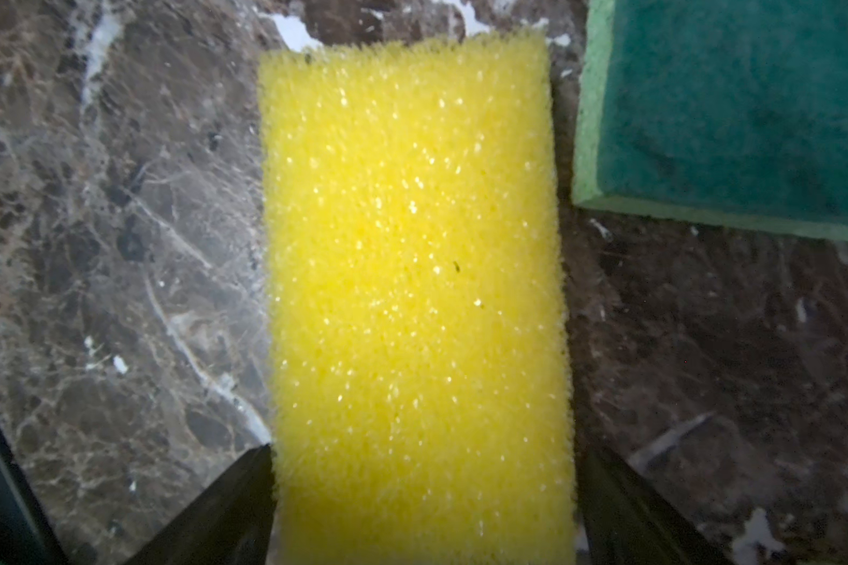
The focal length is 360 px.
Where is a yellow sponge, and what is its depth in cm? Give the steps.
Position in the image: (421, 379)
Edges: (271, 313), (563, 300)
Size in the image = √((563 − 271)² + (313 − 300)²) = 292 px
True size ≈ 6.6 cm
Distance from the camera = focal length × true size / size in the image = 360 × 6.6 / 292 = 8.1 cm
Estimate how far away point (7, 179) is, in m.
0.11
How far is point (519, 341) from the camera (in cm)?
8.1
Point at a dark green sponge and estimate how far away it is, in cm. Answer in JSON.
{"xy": [761, 115], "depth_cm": 8.1}
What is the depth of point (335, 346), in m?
0.08
